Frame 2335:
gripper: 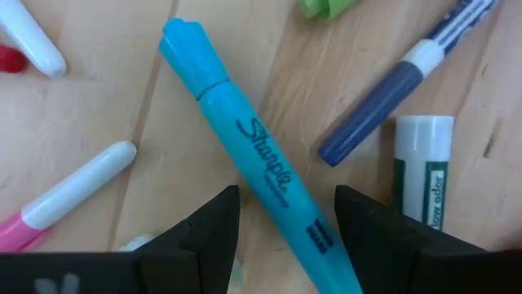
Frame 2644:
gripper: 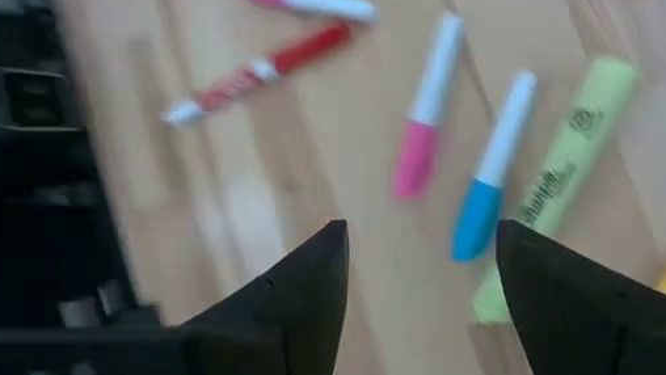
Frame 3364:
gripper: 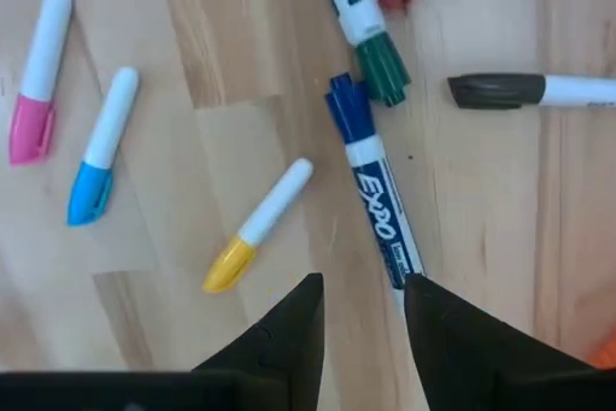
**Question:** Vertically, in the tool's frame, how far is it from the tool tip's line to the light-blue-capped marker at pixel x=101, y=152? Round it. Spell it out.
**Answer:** Up: two centimetres.

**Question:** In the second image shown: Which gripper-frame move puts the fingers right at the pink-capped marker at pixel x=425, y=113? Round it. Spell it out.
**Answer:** Right: one centimetre; up: one centimetre; forward: nine centimetres.

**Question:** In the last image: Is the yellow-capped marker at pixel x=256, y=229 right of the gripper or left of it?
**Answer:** Left.

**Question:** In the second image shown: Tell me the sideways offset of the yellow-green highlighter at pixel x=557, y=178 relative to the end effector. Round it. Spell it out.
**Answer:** Right: six centimetres.

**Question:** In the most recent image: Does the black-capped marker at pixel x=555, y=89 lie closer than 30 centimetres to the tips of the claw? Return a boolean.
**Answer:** True

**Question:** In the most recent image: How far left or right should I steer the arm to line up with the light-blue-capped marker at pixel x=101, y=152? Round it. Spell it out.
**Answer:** Left: twelve centimetres.

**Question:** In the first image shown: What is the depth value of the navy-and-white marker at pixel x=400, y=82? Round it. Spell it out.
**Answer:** Nine centimetres.

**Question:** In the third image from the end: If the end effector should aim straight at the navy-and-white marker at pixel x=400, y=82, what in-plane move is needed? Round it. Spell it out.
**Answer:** Right: four centimetres; up: four centimetres.

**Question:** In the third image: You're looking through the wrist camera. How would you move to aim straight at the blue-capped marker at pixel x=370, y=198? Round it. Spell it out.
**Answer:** Right: one centimetre; up: zero centimetres.

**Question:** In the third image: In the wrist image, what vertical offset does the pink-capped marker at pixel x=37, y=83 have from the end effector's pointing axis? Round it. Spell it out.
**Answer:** Up: five centimetres.

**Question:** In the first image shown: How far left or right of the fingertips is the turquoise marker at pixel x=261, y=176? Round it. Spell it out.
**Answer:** Left: one centimetre.

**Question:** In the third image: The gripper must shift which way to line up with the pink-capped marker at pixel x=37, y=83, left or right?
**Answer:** Left.

